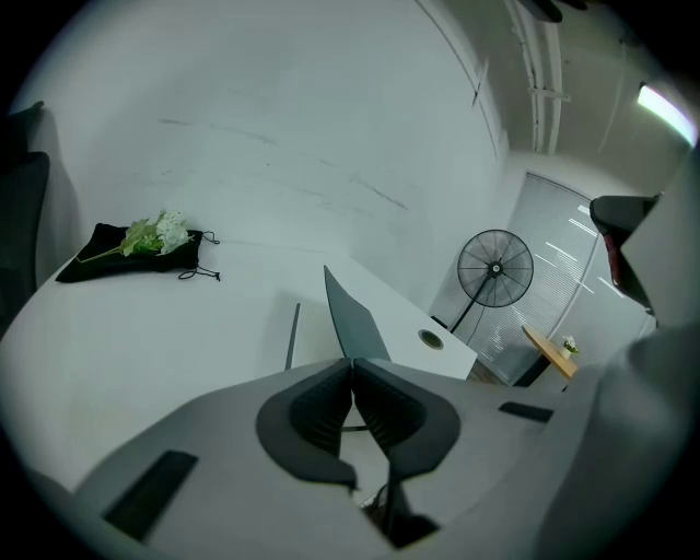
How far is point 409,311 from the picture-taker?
0.449 m

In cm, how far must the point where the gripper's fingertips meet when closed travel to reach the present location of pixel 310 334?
15.3

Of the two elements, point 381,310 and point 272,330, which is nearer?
point 272,330

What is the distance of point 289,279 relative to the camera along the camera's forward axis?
14.82 inches

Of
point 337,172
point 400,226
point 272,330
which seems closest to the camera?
point 272,330

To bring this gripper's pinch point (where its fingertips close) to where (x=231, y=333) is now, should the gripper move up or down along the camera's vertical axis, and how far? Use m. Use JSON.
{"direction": "down", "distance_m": 0.021}

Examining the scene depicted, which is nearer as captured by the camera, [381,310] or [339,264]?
[381,310]

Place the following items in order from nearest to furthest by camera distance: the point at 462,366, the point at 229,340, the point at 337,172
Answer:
the point at 229,340
the point at 462,366
the point at 337,172

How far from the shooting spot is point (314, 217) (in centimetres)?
54.8

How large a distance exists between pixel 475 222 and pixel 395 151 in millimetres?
1450

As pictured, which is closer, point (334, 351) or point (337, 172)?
point (334, 351)

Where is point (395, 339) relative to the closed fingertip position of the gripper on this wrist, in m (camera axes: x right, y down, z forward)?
(0.080, 0.065, 0.202)

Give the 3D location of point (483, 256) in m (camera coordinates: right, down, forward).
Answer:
(1.396, -0.249, 1.456)

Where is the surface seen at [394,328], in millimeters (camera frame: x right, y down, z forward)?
(94, 106, 345)

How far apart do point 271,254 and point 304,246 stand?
0.146 metres

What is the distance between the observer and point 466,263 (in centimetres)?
159.4

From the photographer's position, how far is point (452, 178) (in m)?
0.884

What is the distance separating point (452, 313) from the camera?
1.992 metres

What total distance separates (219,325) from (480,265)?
2038 millimetres

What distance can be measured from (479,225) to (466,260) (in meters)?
0.489

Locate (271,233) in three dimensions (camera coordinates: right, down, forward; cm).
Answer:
(-25.5, -15.1, 49.3)

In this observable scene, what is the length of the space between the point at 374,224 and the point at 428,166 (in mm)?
451

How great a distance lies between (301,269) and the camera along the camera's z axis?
1.465ft

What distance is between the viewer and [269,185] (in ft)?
1.357

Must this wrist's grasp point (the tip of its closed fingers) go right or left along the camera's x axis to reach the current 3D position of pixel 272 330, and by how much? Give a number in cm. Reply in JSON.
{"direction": "left", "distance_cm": 12.5}

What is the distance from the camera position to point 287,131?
354 millimetres

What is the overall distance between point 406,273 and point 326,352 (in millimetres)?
993
